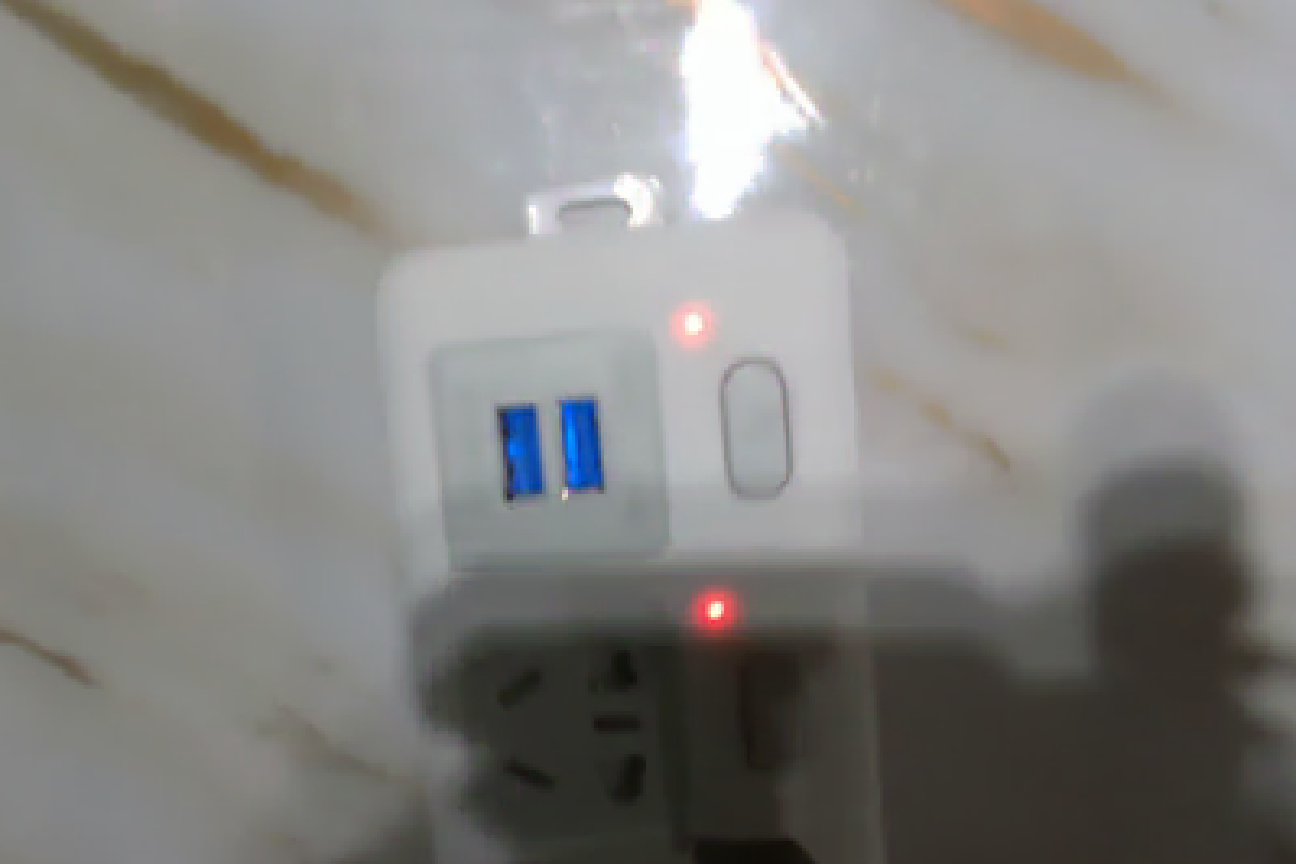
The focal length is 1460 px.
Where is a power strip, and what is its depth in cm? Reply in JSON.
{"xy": [615, 362], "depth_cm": 21.7}
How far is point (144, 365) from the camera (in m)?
0.251
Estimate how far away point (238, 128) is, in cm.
24.4
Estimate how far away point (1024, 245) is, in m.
0.240
